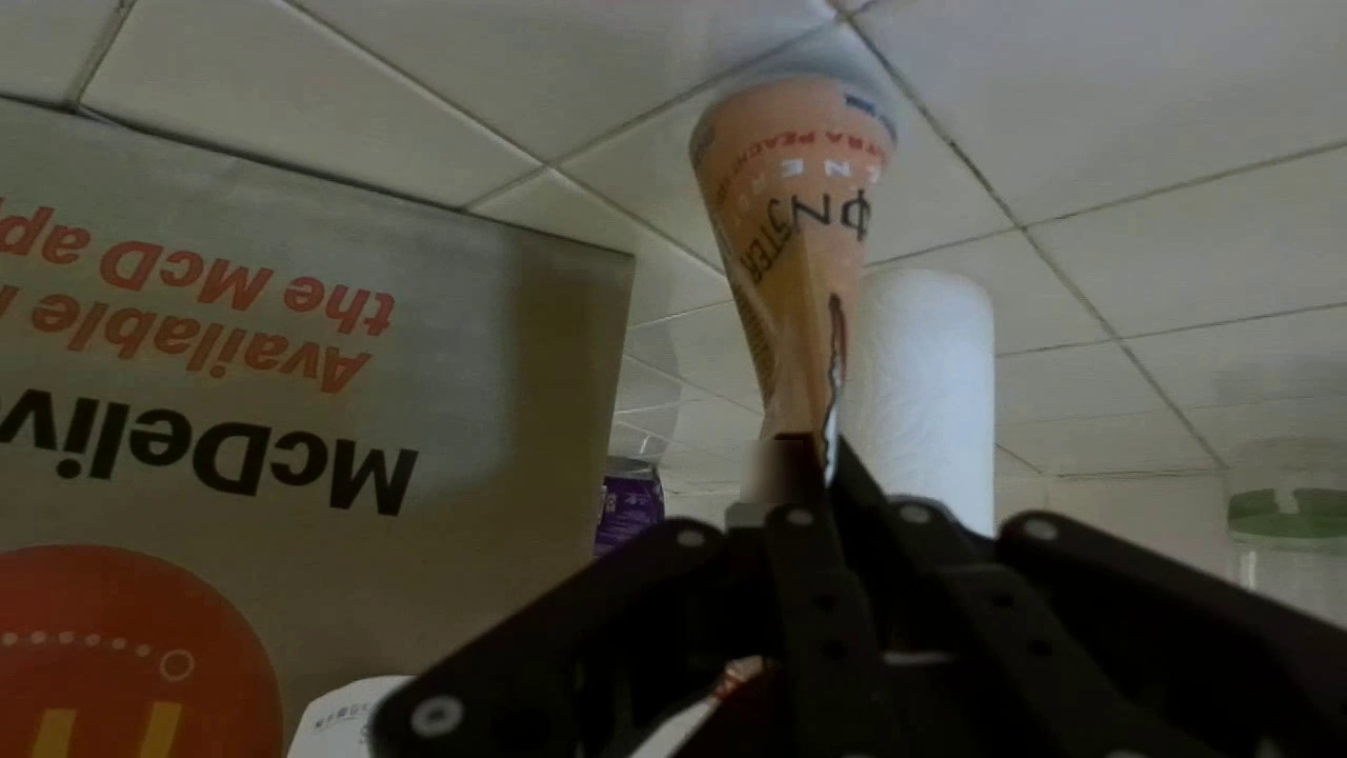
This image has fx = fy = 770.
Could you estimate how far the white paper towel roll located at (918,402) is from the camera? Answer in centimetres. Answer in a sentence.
I'd say 28.4 cm.
